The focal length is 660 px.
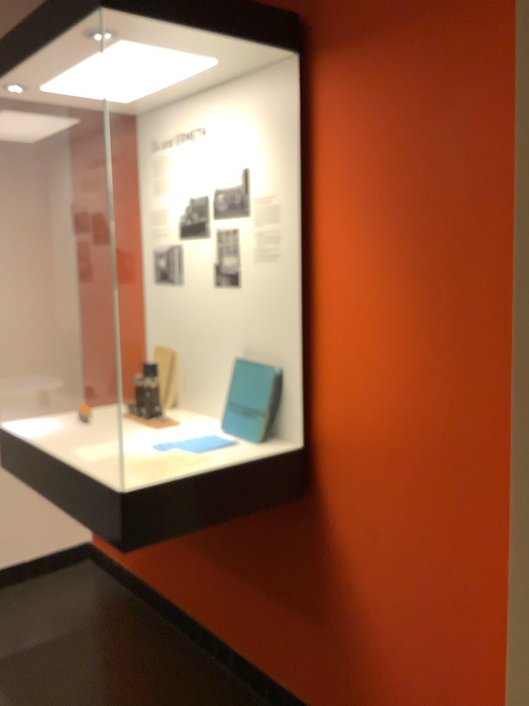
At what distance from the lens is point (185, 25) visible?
1544mm

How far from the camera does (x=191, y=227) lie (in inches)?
90.5

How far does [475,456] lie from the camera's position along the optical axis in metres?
1.50

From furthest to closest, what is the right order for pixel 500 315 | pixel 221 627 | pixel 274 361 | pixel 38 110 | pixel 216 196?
pixel 38 110 > pixel 221 627 > pixel 216 196 > pixel 274 361 > pixel 500 315

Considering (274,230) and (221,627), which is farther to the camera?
(221,627)

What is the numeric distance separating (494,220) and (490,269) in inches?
4.1

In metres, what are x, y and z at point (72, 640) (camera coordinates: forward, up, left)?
(2.58, -1.11, 0.74)

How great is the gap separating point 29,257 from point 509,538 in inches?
94.8

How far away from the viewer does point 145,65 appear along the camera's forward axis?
1.84 metres

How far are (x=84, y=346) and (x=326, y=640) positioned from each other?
1801mm

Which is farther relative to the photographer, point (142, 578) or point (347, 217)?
point (142, 578)

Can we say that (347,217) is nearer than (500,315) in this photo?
No

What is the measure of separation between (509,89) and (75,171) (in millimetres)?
2207

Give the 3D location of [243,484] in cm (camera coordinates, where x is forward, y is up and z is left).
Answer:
(180, -35, 6)

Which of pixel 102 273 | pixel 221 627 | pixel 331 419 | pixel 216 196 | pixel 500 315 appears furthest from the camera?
pixel 102 273

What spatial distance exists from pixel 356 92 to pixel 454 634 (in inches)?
52.9

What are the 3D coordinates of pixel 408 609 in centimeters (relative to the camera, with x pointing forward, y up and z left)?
(170, -65, -37)

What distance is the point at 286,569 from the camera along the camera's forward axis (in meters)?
2.07

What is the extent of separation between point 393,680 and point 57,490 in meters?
1.06

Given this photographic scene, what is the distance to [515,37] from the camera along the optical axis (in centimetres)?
117

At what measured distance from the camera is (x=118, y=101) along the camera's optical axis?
2.29 m

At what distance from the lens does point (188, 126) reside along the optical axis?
7.33 feet

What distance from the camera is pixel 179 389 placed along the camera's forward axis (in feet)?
8.05
